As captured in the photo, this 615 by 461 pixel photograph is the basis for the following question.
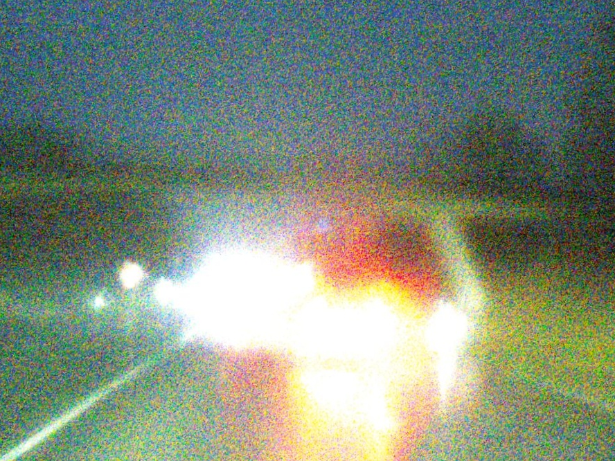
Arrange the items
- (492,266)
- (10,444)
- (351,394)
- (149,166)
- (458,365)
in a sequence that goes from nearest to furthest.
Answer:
1. (10,444)
2. (351,394)
3. (458,365)
4. (149,166)
5. (492,266)

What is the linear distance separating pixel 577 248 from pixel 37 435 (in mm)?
30015

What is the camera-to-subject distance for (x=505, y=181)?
45180 mm

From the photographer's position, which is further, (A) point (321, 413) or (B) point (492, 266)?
(B) point (492, 266)

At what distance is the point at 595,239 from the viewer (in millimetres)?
35451

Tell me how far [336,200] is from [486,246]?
13.1 metres

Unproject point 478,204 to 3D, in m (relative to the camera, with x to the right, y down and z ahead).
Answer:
(7.16, -1.03, 46.90)

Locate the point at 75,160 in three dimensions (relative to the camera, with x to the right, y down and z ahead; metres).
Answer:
(-9.22, -2.65, 44.47)

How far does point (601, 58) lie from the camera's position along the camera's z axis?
38.6 m

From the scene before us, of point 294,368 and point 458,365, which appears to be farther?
point 458,365

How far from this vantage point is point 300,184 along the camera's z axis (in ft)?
147

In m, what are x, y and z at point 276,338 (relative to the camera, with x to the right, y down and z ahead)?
(-0.60, 2.00, 21.53)

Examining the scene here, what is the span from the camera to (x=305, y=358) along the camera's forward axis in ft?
70.3

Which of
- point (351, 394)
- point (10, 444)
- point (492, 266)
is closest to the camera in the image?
point (10, 444)

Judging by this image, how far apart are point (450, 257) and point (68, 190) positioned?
16.1m

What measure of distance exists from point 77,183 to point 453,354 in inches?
714

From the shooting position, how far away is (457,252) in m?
47.0

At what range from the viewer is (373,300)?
21.6m

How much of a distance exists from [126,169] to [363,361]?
25.0m

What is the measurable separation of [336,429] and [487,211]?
88.3 feet

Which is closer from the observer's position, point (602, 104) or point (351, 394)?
point (351, 394)

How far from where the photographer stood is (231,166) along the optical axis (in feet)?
146

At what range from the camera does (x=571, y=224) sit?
3918cm
